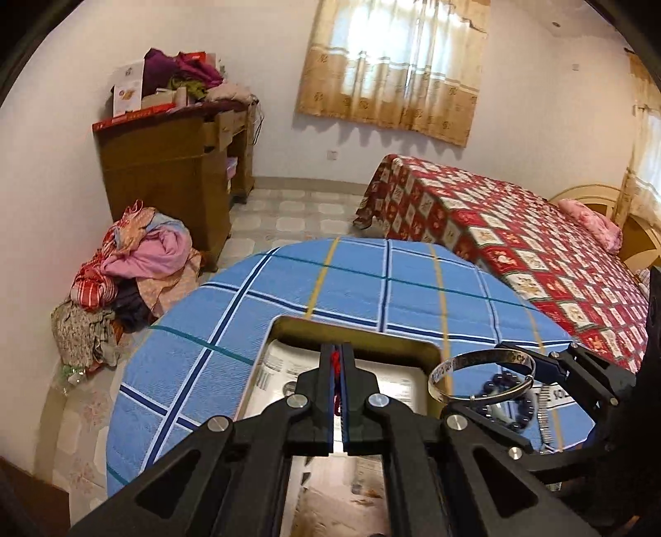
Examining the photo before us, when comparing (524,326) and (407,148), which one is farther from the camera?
(407,148)

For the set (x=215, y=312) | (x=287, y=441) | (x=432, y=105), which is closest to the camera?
(x=287, y=441)

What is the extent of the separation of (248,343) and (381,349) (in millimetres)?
122

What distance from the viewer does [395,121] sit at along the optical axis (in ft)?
5.57

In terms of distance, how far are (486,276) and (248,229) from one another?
1446 millimetres

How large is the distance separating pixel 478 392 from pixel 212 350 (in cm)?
26.7

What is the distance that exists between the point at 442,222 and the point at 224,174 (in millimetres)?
1035

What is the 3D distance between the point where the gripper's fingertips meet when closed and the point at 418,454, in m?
0.08

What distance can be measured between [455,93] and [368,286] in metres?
2.24

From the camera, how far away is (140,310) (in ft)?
2.60

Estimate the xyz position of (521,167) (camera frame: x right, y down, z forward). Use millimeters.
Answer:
(1984, -1241, 1932)

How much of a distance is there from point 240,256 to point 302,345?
1200mm

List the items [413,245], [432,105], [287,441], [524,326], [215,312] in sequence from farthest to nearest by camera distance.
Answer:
1. [432,105]
2. [413,245]
3. [524,326]
4. [215,312]
5. [287,441]

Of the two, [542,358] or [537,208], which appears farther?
[537,208]

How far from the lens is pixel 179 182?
0.86 metres

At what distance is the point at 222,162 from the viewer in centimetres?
103.9

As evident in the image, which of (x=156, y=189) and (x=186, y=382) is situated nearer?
(x=186, y=382)

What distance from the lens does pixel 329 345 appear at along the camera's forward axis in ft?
0.38

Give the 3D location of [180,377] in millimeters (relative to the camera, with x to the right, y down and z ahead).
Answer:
(-132, 80, 181)

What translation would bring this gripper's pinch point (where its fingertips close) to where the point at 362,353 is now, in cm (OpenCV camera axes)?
(2.7, 2.9, 9.7)

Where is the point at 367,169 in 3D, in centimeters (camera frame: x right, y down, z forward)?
(30.1, -101.5, 206.1)

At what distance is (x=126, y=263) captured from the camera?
0.73 metres

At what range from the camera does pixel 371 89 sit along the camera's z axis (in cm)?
151.8

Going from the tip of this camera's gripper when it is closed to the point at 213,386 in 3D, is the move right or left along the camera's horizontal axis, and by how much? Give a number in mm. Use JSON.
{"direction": "left", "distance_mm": 100}

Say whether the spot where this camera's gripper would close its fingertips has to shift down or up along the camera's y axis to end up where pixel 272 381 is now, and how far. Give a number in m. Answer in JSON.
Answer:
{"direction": "down", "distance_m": 0.047}

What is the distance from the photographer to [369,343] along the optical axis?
0.711 ft

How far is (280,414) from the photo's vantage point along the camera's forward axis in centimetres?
7.1
